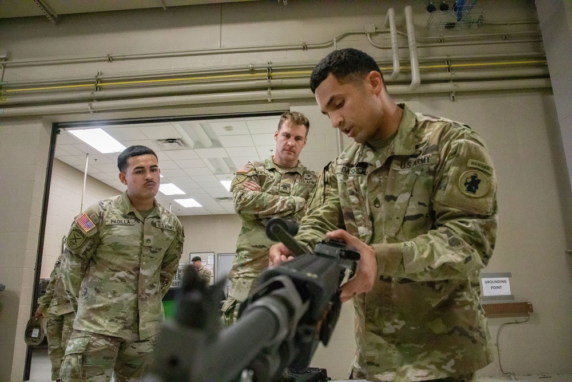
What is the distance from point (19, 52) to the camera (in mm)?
4004

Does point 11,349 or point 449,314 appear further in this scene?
point 11,349

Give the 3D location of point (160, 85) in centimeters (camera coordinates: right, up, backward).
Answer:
(-127, 107, -368)

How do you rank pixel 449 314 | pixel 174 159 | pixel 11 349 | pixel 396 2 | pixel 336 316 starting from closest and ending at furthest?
pixel 336 316, pixel 449 314, pixel 11 349, pixel 396 2, pixel 174 159

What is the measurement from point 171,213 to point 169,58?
214 cm

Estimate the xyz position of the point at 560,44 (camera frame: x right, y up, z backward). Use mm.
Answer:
(2435, 1295, -3227)

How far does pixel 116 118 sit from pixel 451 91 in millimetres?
3420

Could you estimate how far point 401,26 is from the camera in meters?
3.67

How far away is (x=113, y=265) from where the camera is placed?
80.6 inches

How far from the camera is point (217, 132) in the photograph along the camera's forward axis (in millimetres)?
5711

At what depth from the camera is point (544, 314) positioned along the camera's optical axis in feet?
9.89

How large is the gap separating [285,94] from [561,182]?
8.65 feet

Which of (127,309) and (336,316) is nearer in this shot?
(336,316)

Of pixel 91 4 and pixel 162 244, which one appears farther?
pixel 91 4

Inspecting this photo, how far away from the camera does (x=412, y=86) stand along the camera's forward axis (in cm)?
338

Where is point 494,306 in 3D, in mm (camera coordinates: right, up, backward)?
(1714, -945, -2988)

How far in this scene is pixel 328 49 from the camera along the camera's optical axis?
3.69 metres

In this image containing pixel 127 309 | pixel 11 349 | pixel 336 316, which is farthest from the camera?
pixel 11 349

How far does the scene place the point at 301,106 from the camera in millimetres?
3568

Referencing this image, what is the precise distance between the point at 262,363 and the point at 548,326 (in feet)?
11.6

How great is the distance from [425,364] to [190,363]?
84 cm

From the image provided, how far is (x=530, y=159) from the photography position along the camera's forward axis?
332 centimetres

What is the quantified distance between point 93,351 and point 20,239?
2.34 m
